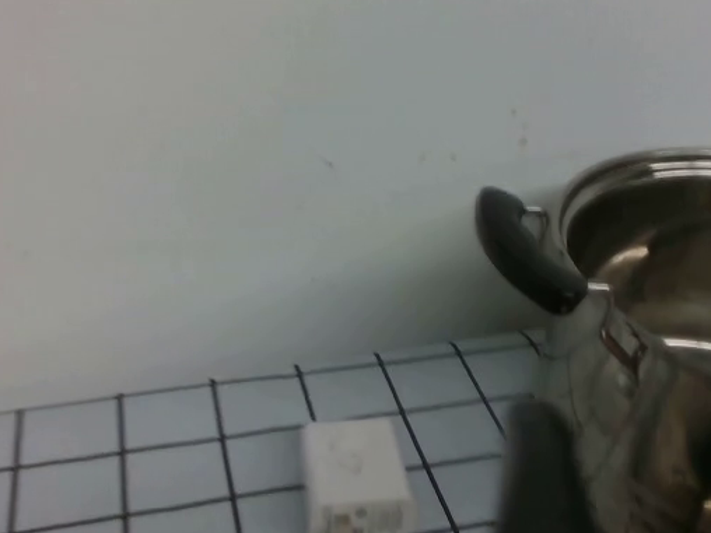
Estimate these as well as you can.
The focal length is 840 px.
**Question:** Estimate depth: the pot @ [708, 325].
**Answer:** Its depth is about 50.7 cm.

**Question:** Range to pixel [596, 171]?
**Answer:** 44.1 cm from the camera.

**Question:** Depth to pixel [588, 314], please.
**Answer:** Roughly 34.5 cm from the viewpoint.

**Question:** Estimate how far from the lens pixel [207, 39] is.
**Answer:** It's about 38.9 cm away.

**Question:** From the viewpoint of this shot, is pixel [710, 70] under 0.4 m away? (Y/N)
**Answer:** N

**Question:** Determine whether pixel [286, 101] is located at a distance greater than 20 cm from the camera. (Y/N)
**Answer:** Y

